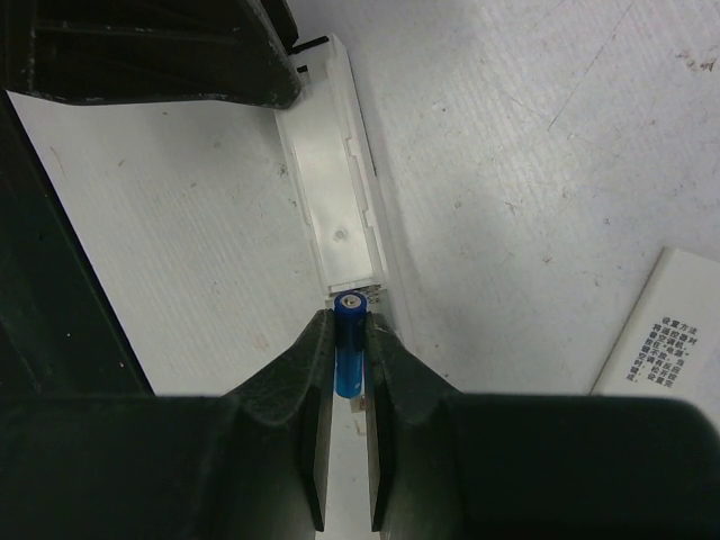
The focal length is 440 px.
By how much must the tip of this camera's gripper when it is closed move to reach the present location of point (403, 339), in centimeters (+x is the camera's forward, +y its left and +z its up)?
(2.9, -2.1, -1.0)

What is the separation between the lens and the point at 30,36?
9.6cm

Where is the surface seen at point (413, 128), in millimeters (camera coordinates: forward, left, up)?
(174, -22, 55)

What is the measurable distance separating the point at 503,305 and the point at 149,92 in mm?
143

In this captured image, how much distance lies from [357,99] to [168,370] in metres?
0.157

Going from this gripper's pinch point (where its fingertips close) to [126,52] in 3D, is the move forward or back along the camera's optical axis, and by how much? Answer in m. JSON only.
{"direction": "back", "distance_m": 0.031}

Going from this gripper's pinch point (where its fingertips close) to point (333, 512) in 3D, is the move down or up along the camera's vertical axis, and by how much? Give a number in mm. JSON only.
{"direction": "down", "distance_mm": 96}

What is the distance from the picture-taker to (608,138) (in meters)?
0.158

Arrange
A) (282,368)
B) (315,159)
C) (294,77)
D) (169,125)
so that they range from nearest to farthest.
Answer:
1. (282,368)
2. (294,77)
3. (315,159)
4. (169,125)

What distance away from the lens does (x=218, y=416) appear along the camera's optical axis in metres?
0.036

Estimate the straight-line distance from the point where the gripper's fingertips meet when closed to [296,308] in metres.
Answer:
0.053

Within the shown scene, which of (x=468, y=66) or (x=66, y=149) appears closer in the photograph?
(x=468, y=66)

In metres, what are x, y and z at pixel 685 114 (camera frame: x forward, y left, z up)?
(0.151, -0.113, 0.053)

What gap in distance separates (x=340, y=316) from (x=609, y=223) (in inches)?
4.16

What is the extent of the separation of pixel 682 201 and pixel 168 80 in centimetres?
17.6

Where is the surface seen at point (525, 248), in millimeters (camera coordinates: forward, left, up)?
(170, -65, 8)

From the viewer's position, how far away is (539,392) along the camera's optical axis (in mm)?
177

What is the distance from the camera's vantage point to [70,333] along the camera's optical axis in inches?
9.04

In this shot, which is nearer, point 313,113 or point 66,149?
point 313,113

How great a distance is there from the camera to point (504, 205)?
17.0cm

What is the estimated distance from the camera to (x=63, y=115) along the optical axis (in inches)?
8.33

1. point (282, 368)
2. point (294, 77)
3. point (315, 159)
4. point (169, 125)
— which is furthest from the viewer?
point (169, 125)

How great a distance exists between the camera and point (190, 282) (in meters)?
0.208

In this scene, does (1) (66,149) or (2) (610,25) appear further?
(1) (66,149)

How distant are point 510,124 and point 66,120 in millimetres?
204

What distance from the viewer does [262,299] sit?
0.200 meters
